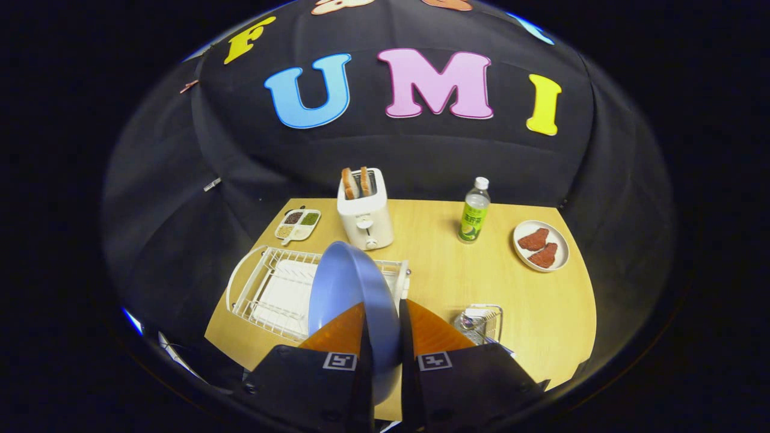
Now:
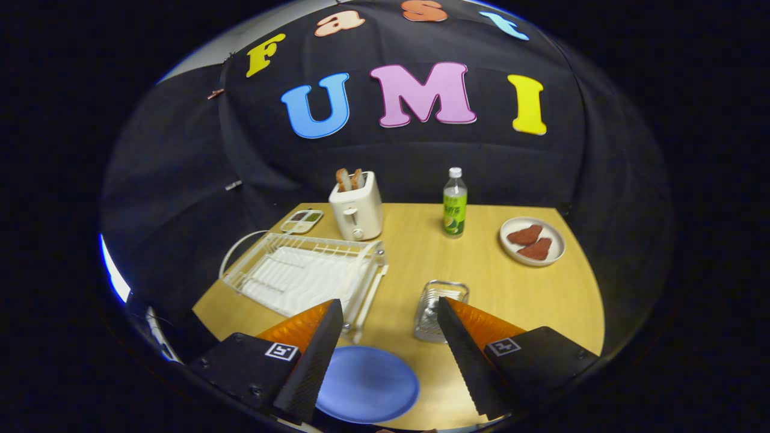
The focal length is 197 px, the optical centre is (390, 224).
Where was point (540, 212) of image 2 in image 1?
[544, 213]
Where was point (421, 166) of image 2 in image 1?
[428, 161]
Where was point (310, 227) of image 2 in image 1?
[309, 232]
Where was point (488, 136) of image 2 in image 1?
[500, 133]
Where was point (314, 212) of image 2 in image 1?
[310, 212]
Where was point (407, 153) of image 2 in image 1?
[414, 147]
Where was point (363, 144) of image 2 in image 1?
[363, 135]
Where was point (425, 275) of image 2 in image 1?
[447, 286]
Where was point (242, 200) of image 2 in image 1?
[223, 200]
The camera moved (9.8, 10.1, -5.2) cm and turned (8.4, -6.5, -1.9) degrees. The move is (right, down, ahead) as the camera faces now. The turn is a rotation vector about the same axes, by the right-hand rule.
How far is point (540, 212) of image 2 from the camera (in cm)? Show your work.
In image 1: (544, 213)
Lens distortion: too large to triangulate
Depth by eye ≈ 55.5 cm
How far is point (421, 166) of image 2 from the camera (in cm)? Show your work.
In image 1: (428, 161)
Lens distortion: too large to triangulate
Depth by eye ≈ 72.5 cm
